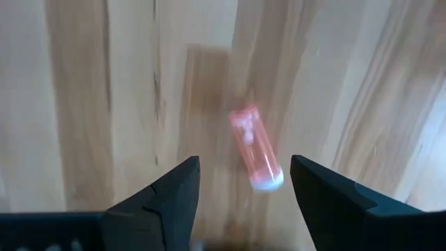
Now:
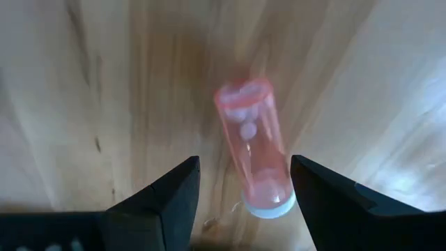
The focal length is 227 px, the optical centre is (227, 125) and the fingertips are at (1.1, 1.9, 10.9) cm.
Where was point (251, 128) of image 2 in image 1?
[250, 136]
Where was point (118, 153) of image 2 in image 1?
[168, 165]
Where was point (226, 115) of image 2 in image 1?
[235, 126]
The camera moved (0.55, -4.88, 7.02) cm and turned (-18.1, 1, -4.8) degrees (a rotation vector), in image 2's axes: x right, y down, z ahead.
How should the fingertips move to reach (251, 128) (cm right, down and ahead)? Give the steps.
Match in image 1: (250, 136)
Lens distortion: small
Without the rotation = (250, 136) rotated by (18.1, -1, 4.8) degrees = (249, 65)
Parallax in y = 65 − 128 = -63 px
Pixels from centre = 65 − 125 = -60 px
Depth = (focal length × move down − pixels from centre × move ahead) ÷ parallax = (227 × (-4.88) − (-60) × 7.02) ÷ (-63) = (-1107.76 − (-421.2)) ÷ (-63) = -686.56 ÷ (-63) = 10.9 cm
Right of the camera = (x − centre x) × depth ÷ focal length = (251 − 227) × 10.9 ÷ 227 = 1.2 cm
Down from the camera = (y − centre y) × depth ÷ focal length = (128 − 125) × 10.9 ÷ 227 = 0.1 cm
From the fingertips = (right, down, depth) − fingertips = (1.2, 0.1, 10.9) − (1.1, 1.9, 10.9) = (0.1, -1.8, 0.0) cm
Would the fingertips close on that exact spot? maybe
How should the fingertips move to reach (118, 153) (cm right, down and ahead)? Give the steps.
Match in image 1: (168, 165)
Lens distortion: small
Without the rotation = (168, 165) rotated by (18.1, -1, 4.8) degrees = (164, 87)
Parallax in y = 87 − 153 = -66 px
Pixels from centre = 87 − 125 = -38 px
Depth = (focal length × move down − pixels from centre × move ahead) ÷ parallax = (227 × (-4.88) − (-38) × 7.02) ÷ (-66) = (-1107.76 − (-266.76)) ÷ (-66) = -841 ÷ (-66) = 12.7 cm
Right of the camera = (x − centre x) × depth ÷ focal length = (118 − 227) × 12.7 ÷ 227 = -6.1 cm
Down from the camera = (y − centre y) × depth ÷ focal length = (153 − 125) × 12.7 ÷ 227 = 1.6 cm
From the fingertips = (right, down, depth) − fingertips = (-6.1, 1.6, 12.7) − (1.1, 1.9, 10.9) = (-7.2, -0.3, 1.8) cm
Would the fingertips close on that exact spot? no
